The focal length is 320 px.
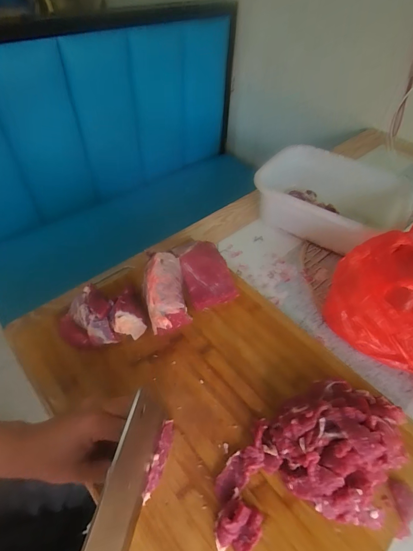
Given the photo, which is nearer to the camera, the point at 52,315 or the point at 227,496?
the point at 227,496

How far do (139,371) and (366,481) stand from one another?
0.947 feet

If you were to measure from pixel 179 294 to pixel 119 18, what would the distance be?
91.6 cm

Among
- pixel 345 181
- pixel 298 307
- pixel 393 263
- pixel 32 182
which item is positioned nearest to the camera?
pixel 393 263

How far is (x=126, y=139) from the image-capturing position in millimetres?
1398

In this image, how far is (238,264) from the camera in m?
0.661

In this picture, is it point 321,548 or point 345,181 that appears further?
point 345,181

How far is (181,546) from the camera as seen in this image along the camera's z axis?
319mm

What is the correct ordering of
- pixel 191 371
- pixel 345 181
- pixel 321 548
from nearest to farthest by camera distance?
pixel 321 548 < pixel 191 371 < pixel 345 181

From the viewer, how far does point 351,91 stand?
1.189 metres

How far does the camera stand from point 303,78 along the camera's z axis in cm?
117.1

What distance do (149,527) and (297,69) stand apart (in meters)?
1.347

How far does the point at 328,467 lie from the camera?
0.329m

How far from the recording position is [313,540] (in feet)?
1.067

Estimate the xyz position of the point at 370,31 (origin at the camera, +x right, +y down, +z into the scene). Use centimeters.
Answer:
(52.9, -78.5, 102.1)

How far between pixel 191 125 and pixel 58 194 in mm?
707

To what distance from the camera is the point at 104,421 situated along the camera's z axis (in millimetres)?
332

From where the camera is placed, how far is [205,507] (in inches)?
13.39

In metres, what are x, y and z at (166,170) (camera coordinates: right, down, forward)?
(-0.190, -0.506, 1.526)

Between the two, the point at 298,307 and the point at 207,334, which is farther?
the point at 298,307

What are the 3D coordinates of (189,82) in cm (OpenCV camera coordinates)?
(-6.1, -69.3, 114.0)

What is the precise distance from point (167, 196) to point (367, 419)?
4.628 ft

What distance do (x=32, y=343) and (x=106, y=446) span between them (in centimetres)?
22.7
